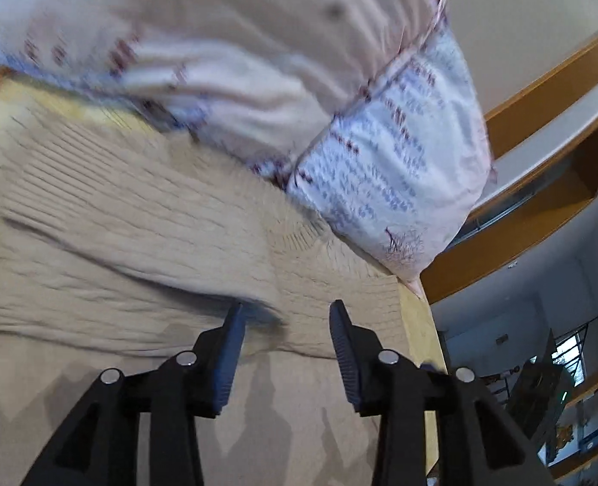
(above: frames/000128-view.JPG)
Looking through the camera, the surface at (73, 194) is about 0.119 m away.
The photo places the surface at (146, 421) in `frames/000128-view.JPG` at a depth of 0.097 m.
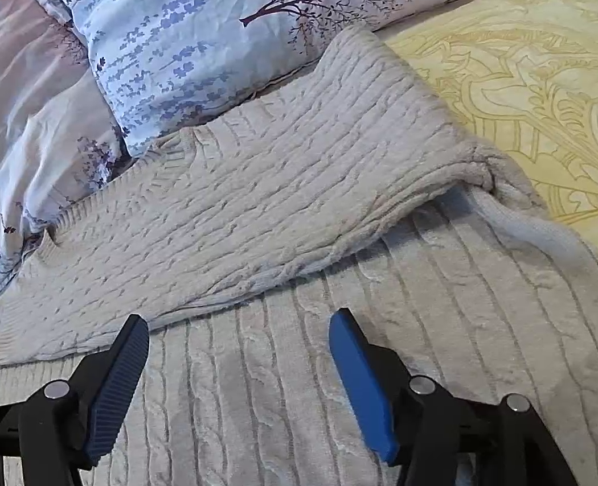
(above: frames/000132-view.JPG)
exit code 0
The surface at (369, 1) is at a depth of 0.218 m.
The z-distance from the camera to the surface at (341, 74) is 0.188 m.
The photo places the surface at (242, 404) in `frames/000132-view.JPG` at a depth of 0.124 m.
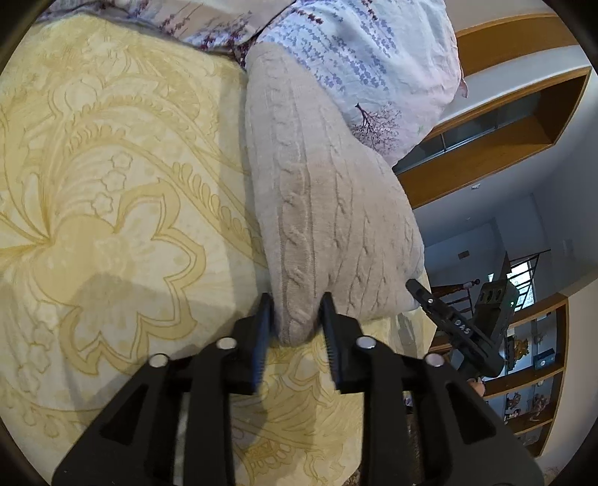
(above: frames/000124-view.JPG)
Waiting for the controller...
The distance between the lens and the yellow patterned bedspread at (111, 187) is 0.077 m.
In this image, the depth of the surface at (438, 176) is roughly 1.449 m.
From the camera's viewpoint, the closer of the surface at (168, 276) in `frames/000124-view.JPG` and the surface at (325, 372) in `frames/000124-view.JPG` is the surface at (168, 276) in `frames/000124-view.JPG`.
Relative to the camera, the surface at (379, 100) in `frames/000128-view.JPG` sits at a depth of 0.297 m.
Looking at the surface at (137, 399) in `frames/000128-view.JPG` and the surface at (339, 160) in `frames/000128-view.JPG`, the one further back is the surface at (339, 160) in `frames/000128-view.JPG`.
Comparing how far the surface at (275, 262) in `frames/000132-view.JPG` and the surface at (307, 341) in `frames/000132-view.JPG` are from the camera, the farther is the surface at (275, 262) in `frames/000132-view.JPG`.
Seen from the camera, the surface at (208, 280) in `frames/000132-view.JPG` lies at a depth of 0.170 m.
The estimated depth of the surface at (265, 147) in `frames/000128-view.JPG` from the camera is 0.261 m.
